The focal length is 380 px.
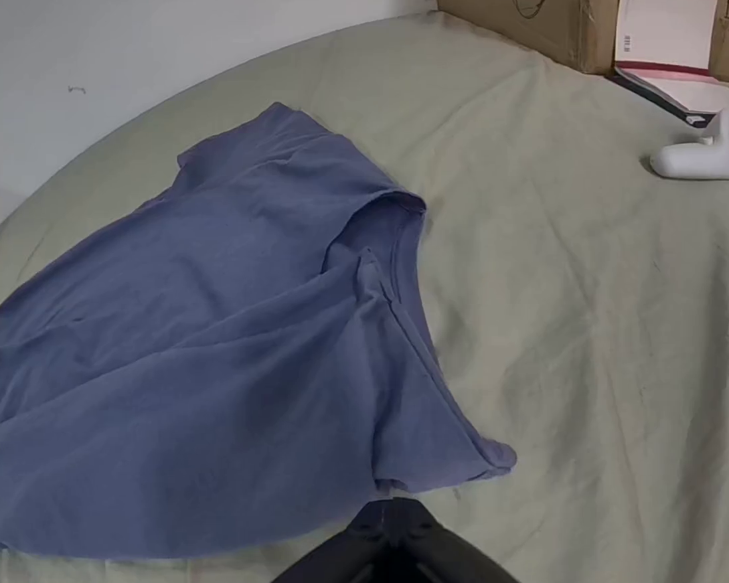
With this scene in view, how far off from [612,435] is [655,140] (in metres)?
0.314

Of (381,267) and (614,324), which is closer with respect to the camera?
(614,324)

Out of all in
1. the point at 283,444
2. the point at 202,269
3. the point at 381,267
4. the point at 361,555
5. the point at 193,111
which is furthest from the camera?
the point at 193,111

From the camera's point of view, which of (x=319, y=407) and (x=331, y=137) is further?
(x=331, y=137)

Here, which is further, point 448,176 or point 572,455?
point 448,176

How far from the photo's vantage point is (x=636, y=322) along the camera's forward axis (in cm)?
17.8

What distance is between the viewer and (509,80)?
0.398 meters

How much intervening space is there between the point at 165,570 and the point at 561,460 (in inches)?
8.39

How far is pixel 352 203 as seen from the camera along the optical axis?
0.270 meters

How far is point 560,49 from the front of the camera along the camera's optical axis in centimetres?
44.3

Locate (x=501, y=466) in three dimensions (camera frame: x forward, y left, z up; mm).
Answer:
(147, -60, -76)

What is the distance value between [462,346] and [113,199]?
530mm

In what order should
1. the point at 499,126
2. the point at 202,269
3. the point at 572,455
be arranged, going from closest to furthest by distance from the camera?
the point at 572,455
the point at 202,269
the point at 499,126

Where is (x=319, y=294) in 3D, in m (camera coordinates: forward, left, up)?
(0.215, 0.025, -0.001)

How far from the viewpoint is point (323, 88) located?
19.74 inches

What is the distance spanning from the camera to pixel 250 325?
213 millimetres

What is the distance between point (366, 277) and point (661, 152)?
0.277 meters

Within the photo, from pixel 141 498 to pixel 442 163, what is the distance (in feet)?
1.047

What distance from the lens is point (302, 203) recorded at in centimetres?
28.7

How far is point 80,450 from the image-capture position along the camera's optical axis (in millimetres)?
182

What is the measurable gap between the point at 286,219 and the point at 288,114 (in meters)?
0.231

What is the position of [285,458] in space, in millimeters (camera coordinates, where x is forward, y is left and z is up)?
(167, 39, -78)

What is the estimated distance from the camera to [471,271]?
22.6cm
